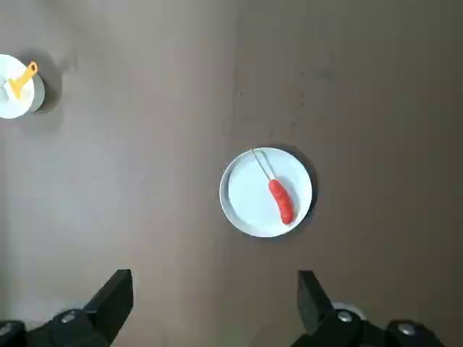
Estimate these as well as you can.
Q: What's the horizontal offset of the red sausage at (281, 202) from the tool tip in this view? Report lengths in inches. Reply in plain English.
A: The side-to-side move that centers the gripper on the red sausage at (281, 202) is 4.1 inches to the right.
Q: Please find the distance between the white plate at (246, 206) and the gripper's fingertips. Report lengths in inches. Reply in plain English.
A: Straight-line range from the fingertips to the white plate at (246, 206): 16.7 inches.
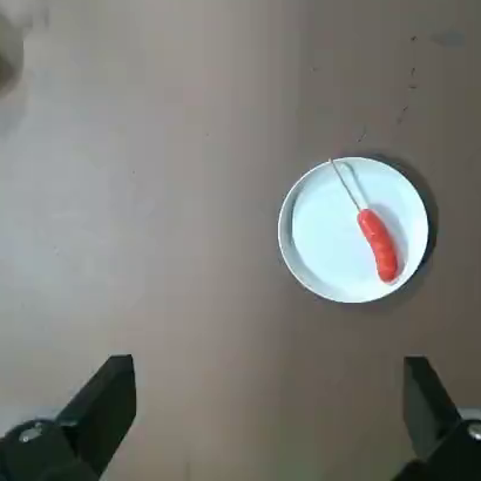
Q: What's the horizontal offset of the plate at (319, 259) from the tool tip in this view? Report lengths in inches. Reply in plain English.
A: The side-to-side move that centers the gripper on the plate at (319, 259) is 1.4 inches to the right.
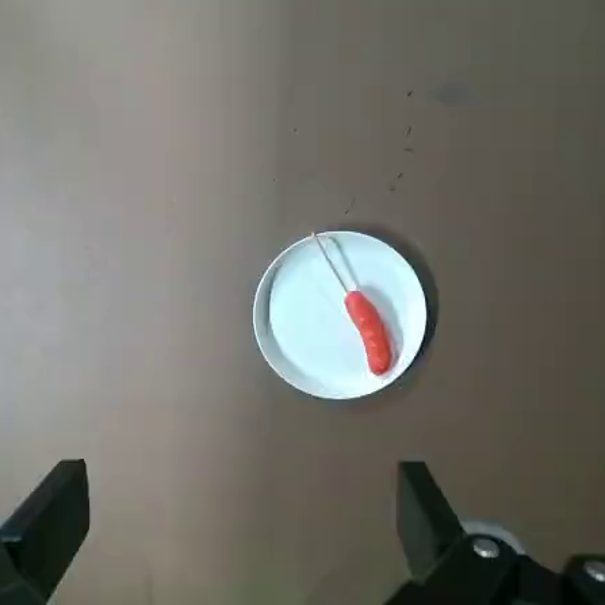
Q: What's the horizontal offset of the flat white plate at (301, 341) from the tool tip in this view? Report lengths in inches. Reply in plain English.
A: The side-to-side move that centers the gripper on the flat white plate is 1.4 inches to the right.
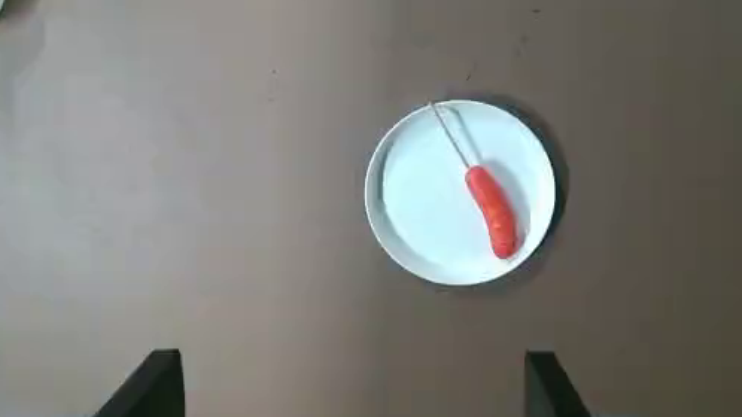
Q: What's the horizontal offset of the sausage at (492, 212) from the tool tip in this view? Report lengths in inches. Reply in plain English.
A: The side-to-side move that centers the gripper on the sausage at (492, 212) is 4.1 inches to the right.
